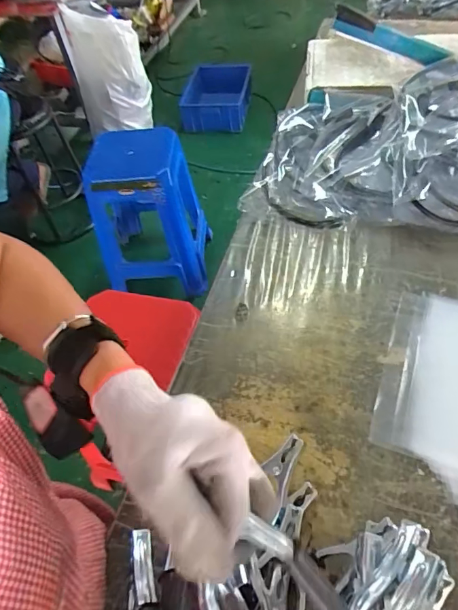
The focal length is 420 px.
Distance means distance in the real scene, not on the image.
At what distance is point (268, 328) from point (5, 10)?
6.324 ft

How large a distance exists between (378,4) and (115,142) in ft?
4.40

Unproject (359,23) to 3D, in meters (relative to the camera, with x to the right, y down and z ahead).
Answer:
(0.251, -0.542, 0.812)

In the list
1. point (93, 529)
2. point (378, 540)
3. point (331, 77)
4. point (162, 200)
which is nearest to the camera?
point (378, 540)

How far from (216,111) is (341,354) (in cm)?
185.6

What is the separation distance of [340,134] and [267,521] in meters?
0.77

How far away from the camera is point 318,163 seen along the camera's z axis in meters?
0.83

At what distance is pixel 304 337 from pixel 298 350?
26mm

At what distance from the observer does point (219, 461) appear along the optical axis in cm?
25.0

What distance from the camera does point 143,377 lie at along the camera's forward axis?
0.958ft

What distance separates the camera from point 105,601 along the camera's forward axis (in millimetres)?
458

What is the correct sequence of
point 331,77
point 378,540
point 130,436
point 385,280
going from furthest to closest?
point 331,77
point 385,280
point 378,540
point 130,436

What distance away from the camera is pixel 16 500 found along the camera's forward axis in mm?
258

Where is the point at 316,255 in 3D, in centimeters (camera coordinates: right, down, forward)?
(15.7, -8.8, 75.2)

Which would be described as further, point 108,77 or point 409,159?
point 108,77

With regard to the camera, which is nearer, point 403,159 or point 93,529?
point 93,529

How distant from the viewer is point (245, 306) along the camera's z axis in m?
0.70

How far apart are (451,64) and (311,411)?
724 mm

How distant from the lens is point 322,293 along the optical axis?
0.70m

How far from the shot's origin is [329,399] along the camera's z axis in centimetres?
59.0

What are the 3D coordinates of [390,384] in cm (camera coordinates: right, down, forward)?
(22.4, 11.0, 58.6)

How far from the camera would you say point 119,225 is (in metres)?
1.78

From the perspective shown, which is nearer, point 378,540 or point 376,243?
point 378,540
